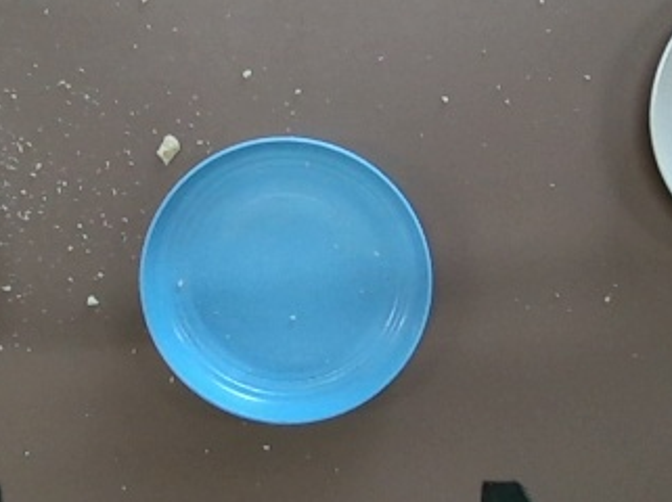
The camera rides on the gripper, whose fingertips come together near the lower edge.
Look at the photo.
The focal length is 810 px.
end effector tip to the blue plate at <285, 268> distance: 40.1 cm
